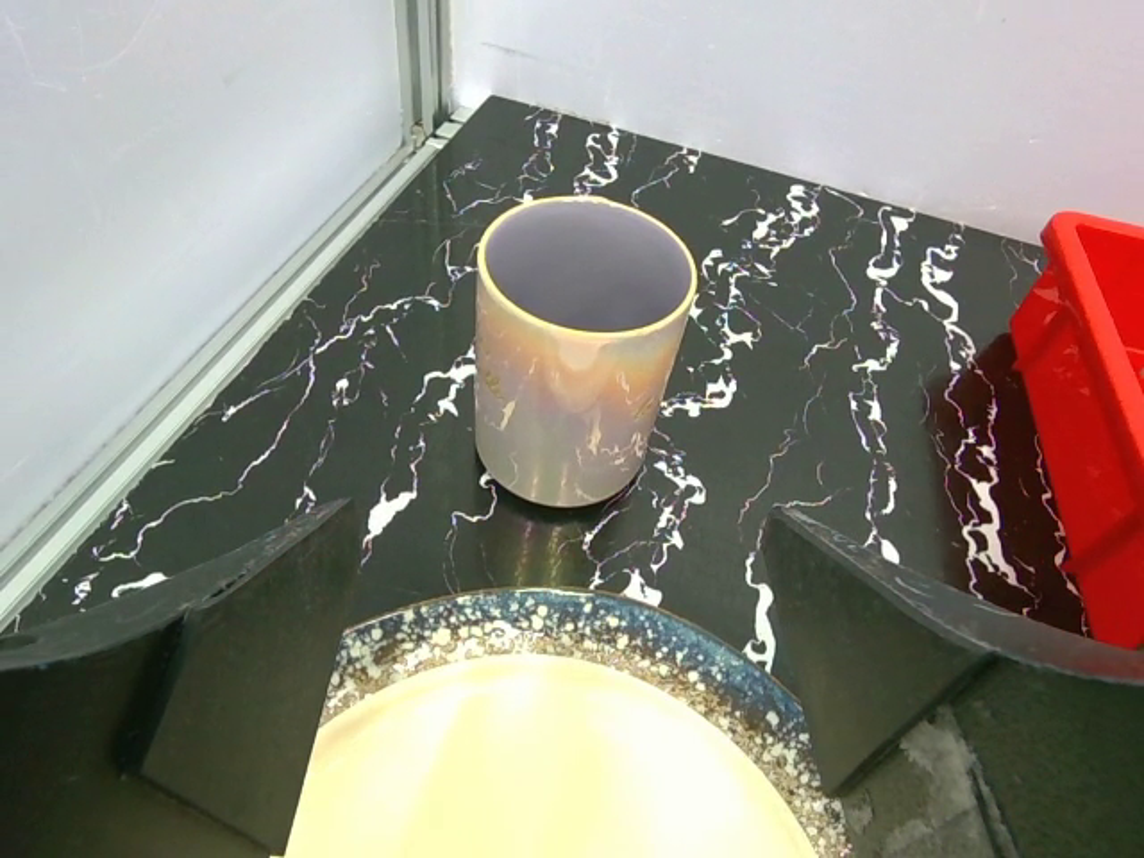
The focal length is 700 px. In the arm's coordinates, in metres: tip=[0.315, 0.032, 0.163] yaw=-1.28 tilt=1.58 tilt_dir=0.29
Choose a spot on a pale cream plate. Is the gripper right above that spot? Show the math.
Pale cream plate: pixel (556, 771)
Going straight down, the gripper lands at: (525, 738)
Offset right in the image ~ 0.011 m
Offset up in the image ~ -0.011 m
Image right, in the arm's axes = (cos(yaw), sin(yaw)) = (cos(-1.28), sin(-1.28)) = (0.287, -0.958)
Image up, in the arm's axes = (-sin(yaw), cos(yaw)) = (0.958, 0.287)
Move = offset right * image right + offset up * image up = 0.011 * (0.287, -0.958) + (-0.011) * (0.958, 0.287) = (-0.007, -0.014) m
New position = tip + move = (0.315, 0.032) + (-0.007, -0.014) = (0.308, 0.018) m
Length of the move = sqrt((-0.007)**2 + (-0.014)**2) = 0.016 m
Lined up (within 0.02 m)? 0.016 < 0.02, so yes
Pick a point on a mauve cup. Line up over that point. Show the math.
Mauve cup: pixel (581, 349)
Going straight down, the gripper lands at: (525, 738)
Offset right in the image ~ 0.008 m
Offset up in the image ~ 0.105 m
Image right, in the arm's axes = (cos(yaw), sin(yaw)) = (cos(-1.28), sin(-1.28)) = (0.287, -0.958)
Image up, in the arm's axes = (-sin(yaw), cos(yaw)) = (0.958, 0.287)
Move = offset right * image right + offset up * image up = 0.008 * (0.287, -0.958) + 0.105 * (0.958, 0.287) = (0.103, 0.022) m
New position = tip + move = (0.315, 0.032) + (0.103, 0.022) = (0.418, 0.054) m
Length of the move = sqrt(0.103**2 + 0.022**2) = 0.105 m
Lined up already (within 0.02 m)? 0.105 >= 0.02, so no
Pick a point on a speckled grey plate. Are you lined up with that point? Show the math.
Speckled grey plate: pixel (538, 626)
Going straight down, the gripper lands at: (525, 738)
Offset right in the image ~ 0.002 m
Offset up in the image ~ 0.042 m
Image right, in the arm's axes = (cos(yaw), sin(yaw)) = (cos(-1.28), sin(-1.28)) = (0.287, -0.958)
Image up, in the arm's axes = (-sin(yaw), cos(yaw)) = (0.958, 0.287)
Move = offset right * image right + offset up * image up = 0.002 * (0.287, -0.958) + 0.042 * (0.958, 0.287) = (0.041, 0.010) m
New position = tip + move = (0.315, 0.032) + (0.041, 0.010) = (0.356, 0.042) m
Length of the move = sqrt(0.041**2 + 0.010**2) = 0.042 m
Lined up (within 0.02 m)? 0.042 >= 0.02, so no
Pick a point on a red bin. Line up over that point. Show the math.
Red bin: pixel (1082, 412)
Going straight down, the gripper lands at: (525, 738)
Offset right in the image ~ 0.263 m
Offset up in the image ~ 0.150 m
Image right, in the arm's axes = (cos(yaw), sin(yaw)) = (cos(-1.28), sin(-1.28)) = (0.287, -0.958)
Image up, in the arm's axes = (-sin(yaw), cos(yaw)) = (0.958, 0.287)
Move = offset right * image right + offset up * image up = 0.263 * (0.287, -0.958) + 0.150 * (0.958, 0.287) = (0.219, -0.209) m
New position = tip + move = (0.315, 0.032) + (0.219, -0.209) = (0.534, -0.177) m
Length of the move = sqrt(0.219**2 + (-0.209)**2) = 0.303 m
Lined up already (within 0.02 m)? 0.303 >= 0.02, so no
